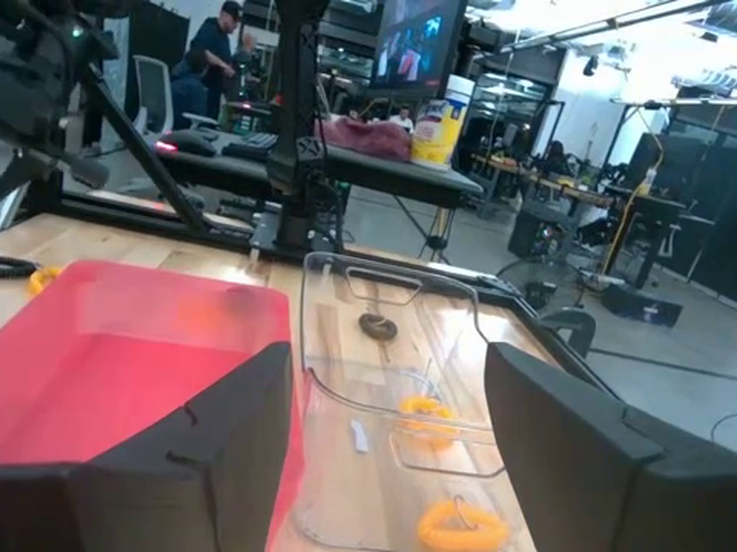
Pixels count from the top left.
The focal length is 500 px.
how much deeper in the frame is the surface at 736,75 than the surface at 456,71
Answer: The surface at 736,75 is 137.3 in farther back.
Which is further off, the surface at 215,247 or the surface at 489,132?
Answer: The surface at 489,132.
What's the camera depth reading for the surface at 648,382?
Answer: It's about 112.0 in away.
